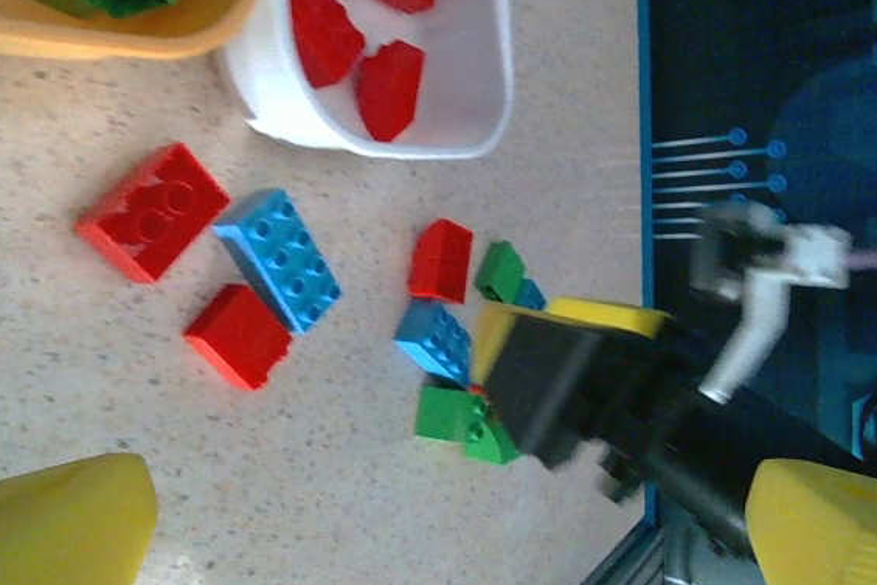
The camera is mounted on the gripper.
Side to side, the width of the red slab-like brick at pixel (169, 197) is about 1.3 inches.
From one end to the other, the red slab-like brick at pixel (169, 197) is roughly 2.0 inches.
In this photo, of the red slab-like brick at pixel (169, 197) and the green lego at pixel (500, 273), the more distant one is the green lego.
